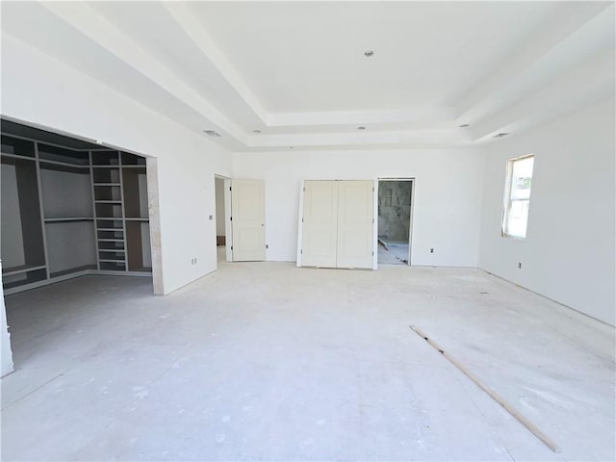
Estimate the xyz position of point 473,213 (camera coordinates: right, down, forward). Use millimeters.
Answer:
(3600, -388, 5621)

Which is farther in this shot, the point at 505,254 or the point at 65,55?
the point at 505,254

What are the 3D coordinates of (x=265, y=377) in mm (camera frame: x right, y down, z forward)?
(-341, 1169, 2053)

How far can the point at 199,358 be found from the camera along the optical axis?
230 centimetres

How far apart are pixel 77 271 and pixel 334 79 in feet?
18.3

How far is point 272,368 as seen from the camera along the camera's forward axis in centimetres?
218

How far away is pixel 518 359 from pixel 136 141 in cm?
477

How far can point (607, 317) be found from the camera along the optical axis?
304 cm

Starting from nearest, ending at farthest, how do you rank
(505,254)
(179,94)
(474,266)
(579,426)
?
(579,426) → (179,94) → (505,254) → (474,266)

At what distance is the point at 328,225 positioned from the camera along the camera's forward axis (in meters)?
5.79

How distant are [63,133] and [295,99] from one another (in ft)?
9.31

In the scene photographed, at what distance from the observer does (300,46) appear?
8.51ft

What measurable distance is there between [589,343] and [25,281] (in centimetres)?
745

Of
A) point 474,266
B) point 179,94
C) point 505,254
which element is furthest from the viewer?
point 474,266

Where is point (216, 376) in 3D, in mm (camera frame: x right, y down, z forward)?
(-734, 1164, 2057)

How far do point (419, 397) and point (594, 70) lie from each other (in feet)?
11.3

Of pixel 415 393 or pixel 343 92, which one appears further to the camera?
pixel 343 92

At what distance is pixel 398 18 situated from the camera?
2176 mm

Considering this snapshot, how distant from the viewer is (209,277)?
15.9 feet

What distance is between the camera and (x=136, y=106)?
320 cm

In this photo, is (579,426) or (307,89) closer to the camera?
(579,426)

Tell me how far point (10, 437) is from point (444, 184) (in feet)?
21.9

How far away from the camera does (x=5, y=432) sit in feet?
4.95
